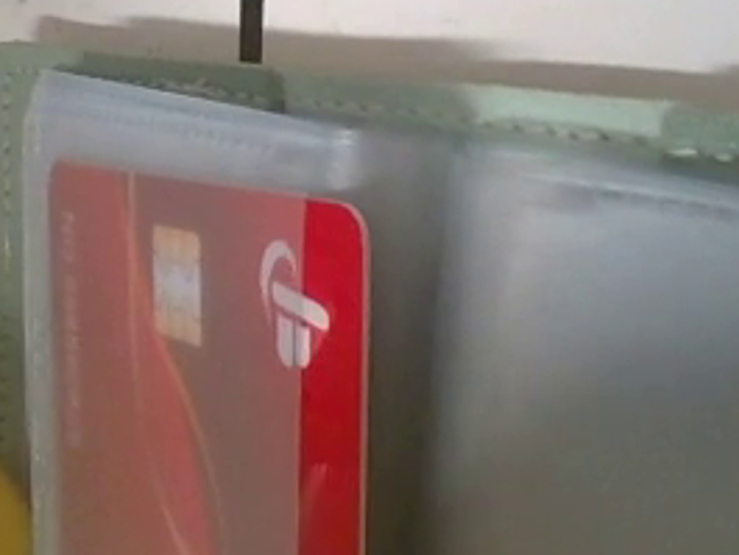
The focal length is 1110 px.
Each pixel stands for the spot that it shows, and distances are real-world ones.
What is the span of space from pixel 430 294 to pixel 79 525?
5.8 cm

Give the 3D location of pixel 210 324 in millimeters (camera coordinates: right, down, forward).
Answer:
(-15, 4, 102)

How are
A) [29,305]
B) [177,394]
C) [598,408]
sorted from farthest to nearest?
[29,305] > [177,394] > [598,408]

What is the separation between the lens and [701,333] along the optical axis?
8.0 cm

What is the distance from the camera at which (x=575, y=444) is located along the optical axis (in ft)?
0.290

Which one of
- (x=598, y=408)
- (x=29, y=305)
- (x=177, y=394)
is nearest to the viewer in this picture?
(x=598, y=408)

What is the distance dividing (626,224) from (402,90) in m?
0.027

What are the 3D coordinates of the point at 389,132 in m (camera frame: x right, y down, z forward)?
(0.002, -0.012, 0.092)

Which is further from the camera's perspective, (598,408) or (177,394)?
(177,394)

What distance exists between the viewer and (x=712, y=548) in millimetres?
81

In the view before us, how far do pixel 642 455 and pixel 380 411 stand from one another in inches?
0.92

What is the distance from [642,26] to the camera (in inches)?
3.31

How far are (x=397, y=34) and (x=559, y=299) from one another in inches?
1.21

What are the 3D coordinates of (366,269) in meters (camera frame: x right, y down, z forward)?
(0.000, -0.001, 0.087)

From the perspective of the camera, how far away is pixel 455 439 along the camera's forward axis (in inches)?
3.74

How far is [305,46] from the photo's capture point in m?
0.112

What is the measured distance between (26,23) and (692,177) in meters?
0.106

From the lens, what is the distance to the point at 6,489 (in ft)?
0.462

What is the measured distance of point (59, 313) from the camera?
0.125 meters

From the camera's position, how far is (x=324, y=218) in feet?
0.292

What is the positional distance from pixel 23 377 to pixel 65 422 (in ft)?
0.071

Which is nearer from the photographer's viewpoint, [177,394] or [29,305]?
[177,394]

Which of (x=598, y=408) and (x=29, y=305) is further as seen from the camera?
(x=29, y=305)
